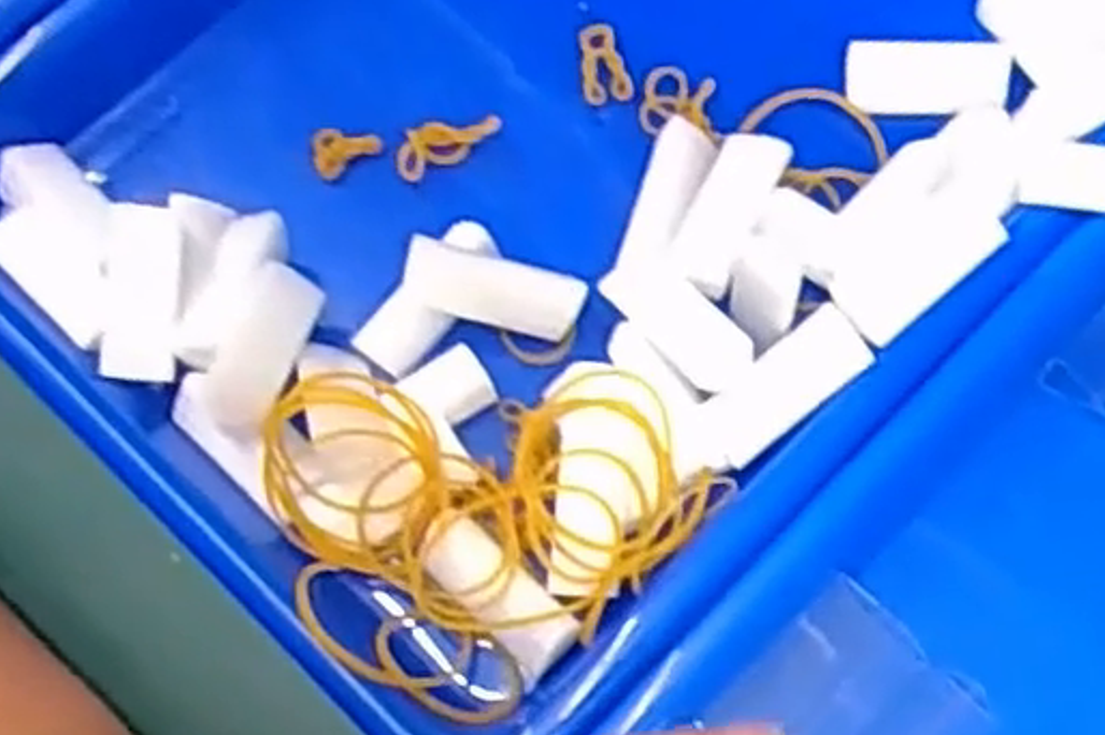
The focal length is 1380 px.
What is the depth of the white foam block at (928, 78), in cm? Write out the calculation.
Endpoints: (844, 78), (1010, 80)
True size ≈ 4.7 cm
Size in pixels = √((1010 - 844)² + (80 - 78)²) = 166 px
Distance = focal length × true size / size in pixels = 1380 × 4.7 / 166 = 39.1 cm
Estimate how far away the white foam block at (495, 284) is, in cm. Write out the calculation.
Endpoints: (405, 267), (580, 315)
True size ≈ 4.8 cm
Size in pixels = √((580 - 405)² + (315 - 267)²) = 181 px
Distance = focal length × true size / size in pixels = 1380 × 4.8 / 181 = 36.6 cm
